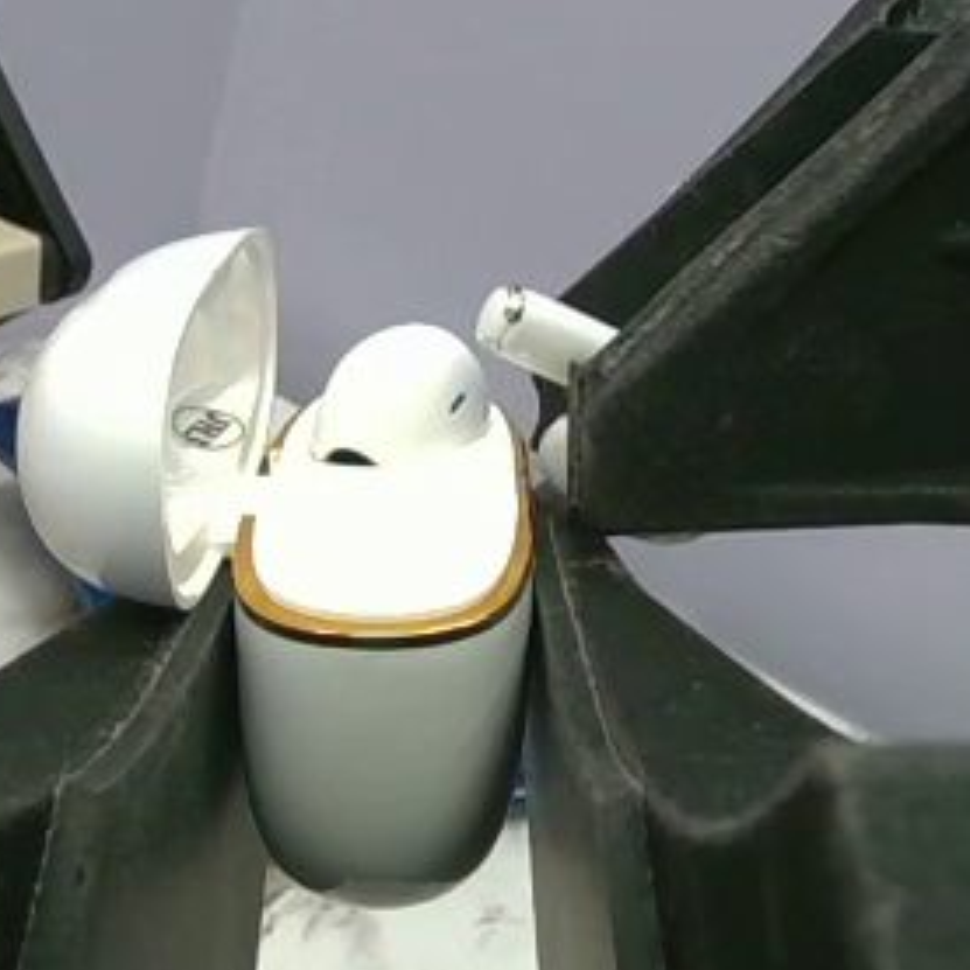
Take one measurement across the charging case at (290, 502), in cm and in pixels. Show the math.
Real size ~ 5.0 cm
Edges: (122, 271), (510, 804)
Size in pixels = sqrt((510 - 122)**2 + (804 - 271)**2) = 659 px
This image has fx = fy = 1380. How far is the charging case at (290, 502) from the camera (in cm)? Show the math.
Distance = focal length * real size / size in pixels = 1380 * 5.0 / 659 = 10.5 cm
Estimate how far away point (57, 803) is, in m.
0.066
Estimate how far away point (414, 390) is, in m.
0.121
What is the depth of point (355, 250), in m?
0.871
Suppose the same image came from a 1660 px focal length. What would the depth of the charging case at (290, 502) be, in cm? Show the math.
Distance = focal length * real size / size in pixels = 1660 * 5.0 / 659 = 12.6 cm
